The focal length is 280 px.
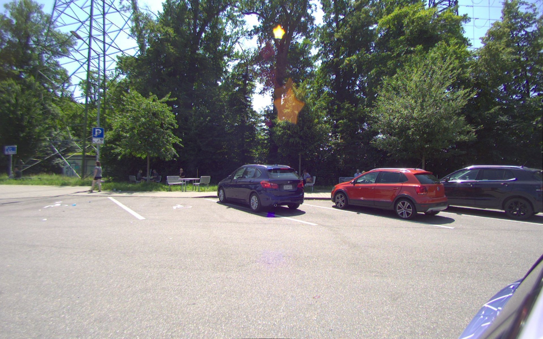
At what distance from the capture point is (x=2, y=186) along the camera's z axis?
1815 cm

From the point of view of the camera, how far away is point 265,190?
8.91 metres

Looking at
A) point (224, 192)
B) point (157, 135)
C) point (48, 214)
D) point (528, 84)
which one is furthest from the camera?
point (528, 84)

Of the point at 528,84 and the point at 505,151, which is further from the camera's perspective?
the point at 528,84

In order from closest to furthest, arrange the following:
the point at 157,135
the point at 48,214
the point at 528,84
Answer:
the point at 48,214
the point at 157,135
the point at 528,84

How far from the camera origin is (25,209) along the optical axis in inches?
377

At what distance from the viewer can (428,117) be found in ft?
53.4

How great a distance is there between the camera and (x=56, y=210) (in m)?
9.18

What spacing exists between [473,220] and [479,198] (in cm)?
178

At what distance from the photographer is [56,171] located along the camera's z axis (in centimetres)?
4676

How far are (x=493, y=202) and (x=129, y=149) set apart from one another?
1906 centimetres

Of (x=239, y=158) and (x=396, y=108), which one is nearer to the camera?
(x=396, y=108)

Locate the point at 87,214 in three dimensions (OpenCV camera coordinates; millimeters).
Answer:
(-5377, 1401, 8386)

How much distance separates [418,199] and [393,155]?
12.0m

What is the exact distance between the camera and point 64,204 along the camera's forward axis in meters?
10.7

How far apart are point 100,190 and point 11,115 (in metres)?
17.0

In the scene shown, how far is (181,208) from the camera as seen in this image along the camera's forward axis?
9819 mm

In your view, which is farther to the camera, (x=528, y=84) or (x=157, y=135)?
(x=528, y=84)

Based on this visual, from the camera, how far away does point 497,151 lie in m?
18.8

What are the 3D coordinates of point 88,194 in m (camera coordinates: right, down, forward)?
(-9.16, 1.38, 14.34)

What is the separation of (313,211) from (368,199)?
188cm

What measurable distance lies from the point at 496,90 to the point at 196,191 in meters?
22.4

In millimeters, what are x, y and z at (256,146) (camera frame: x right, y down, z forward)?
(-1143, -1856, 27256)
